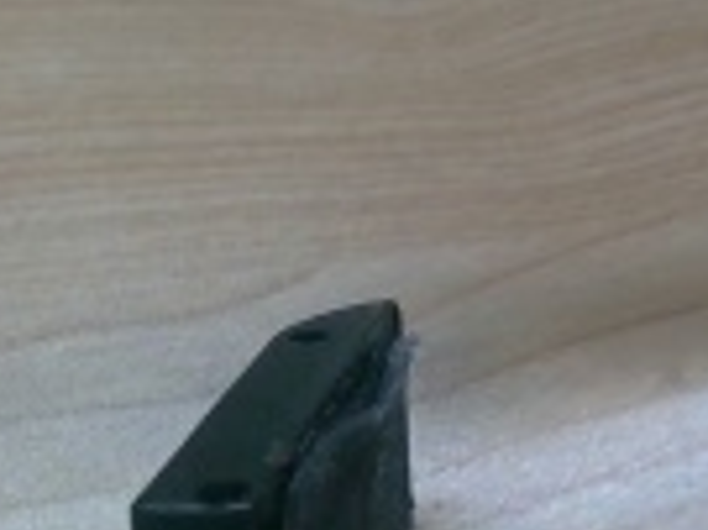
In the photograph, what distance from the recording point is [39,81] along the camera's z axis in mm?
151

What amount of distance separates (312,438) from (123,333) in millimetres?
56

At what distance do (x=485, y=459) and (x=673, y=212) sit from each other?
38 mm

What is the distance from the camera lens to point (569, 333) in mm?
123

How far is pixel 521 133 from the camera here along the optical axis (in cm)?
13.9

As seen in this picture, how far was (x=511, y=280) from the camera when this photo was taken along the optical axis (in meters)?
0.128

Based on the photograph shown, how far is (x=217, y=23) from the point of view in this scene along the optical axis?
0.503ft

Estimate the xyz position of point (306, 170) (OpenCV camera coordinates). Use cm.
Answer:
(-0.5, -1.1, 13.9)

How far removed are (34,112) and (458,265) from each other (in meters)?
0.055

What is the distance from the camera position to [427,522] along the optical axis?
114 mm

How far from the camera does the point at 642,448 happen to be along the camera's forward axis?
0.377 feet

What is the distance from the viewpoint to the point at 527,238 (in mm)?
130

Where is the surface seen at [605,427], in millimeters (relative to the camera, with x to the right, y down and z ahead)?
(26, 17, 117)

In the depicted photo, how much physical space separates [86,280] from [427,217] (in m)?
0.038

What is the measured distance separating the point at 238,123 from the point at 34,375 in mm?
38

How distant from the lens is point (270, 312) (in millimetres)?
129

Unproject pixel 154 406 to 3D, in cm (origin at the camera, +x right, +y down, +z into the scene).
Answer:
(-2.0, 1.5, 12.4)

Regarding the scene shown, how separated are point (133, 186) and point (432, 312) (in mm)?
39
